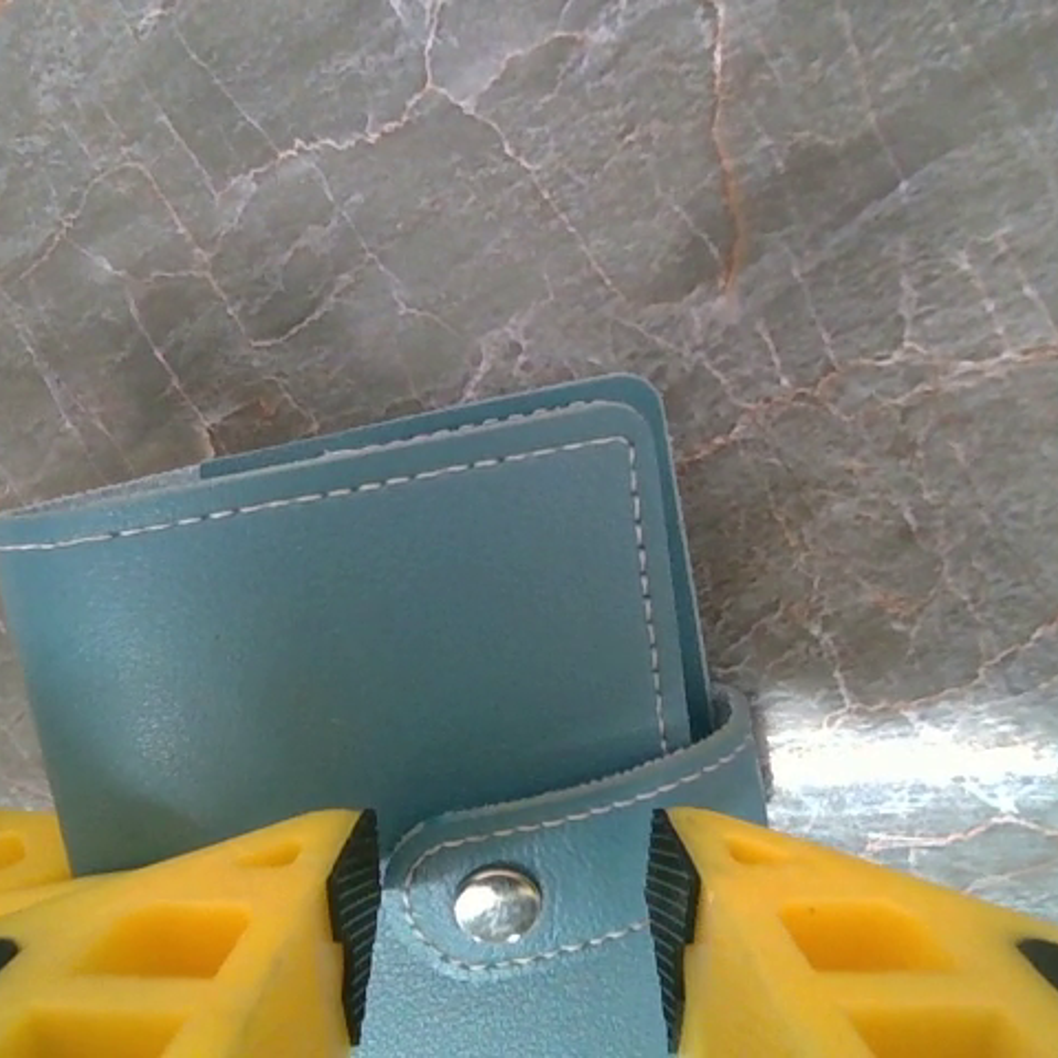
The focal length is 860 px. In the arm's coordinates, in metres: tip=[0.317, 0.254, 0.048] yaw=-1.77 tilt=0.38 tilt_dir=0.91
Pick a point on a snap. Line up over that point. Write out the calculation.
Snap: pixel (497, 900)
Where the gripper would land: (515, 841)
Error right in the picture ≈ -0.003 m
Error up in the picture ≈ -0.008 m
Picture right, in the arm's axes = (cos(yaw), sin(yaw)) = (cos(-1.77), sin(-1.77)) = (-0.198, -0.980)
Picture up, in the arm's axes = (-sin(yaw), cos(yaw)) = (0.980, -0.198)
Move = error right × picture right + error up × picture up = -0.003 × (-0.198, -0.980) + (-0.008) × (0.980, -0.198) = (-0.007, 0.005) m
Goal = tip + move = (0.317, 0.254) + (-0.007, 0.005) = (0.310, 0.259) m
Length of the move = √((-0.007)² + 0.005²) = 0.009 m
Lined up already (within 0.02 m)? 0.009 < 0.02, so yes
